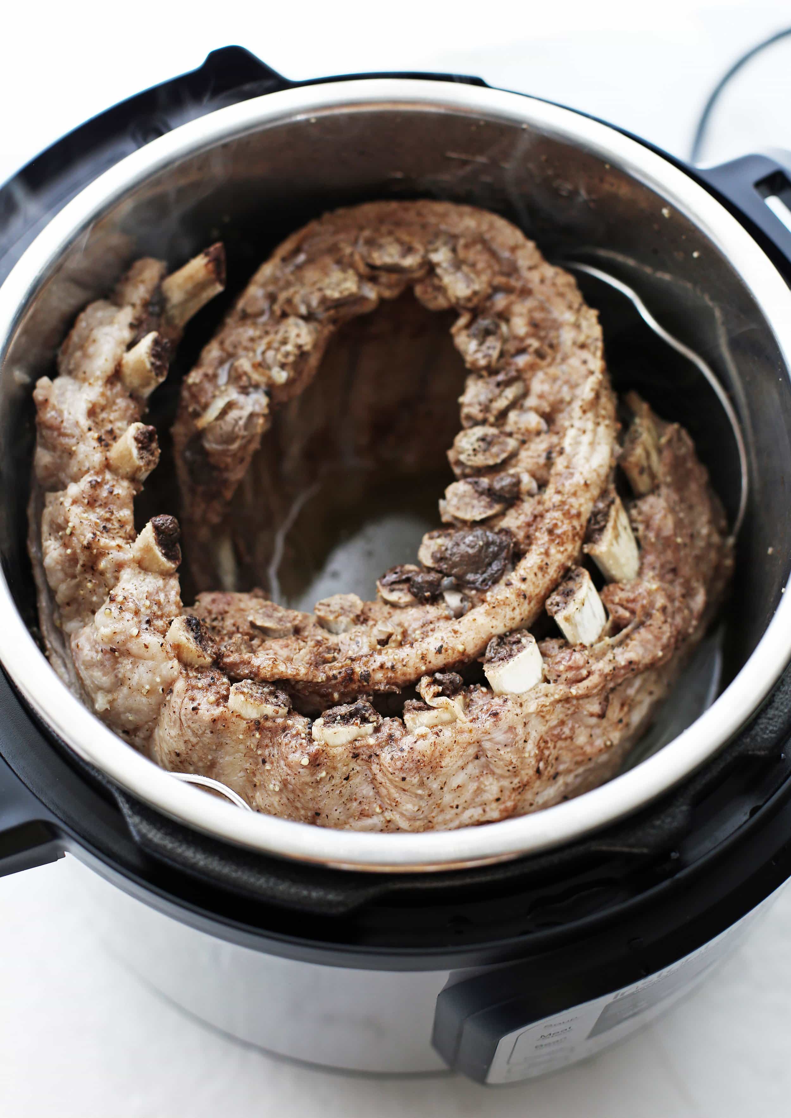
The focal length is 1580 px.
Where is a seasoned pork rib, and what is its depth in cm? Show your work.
Pixel: (436, 610)
Opposite edges: (39, 448), (704, 627)
Span in pixels = √((704 - 39)² + (627 - 448)²) = 689 px
Physical span ≈ 20.5 cm
Distance from the camera = focal length × physical span / span in pixels = 1580 × 20.5 / 689 = 47.0 cm
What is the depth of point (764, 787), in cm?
41.8
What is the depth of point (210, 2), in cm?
68.5
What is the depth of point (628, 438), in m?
0.507
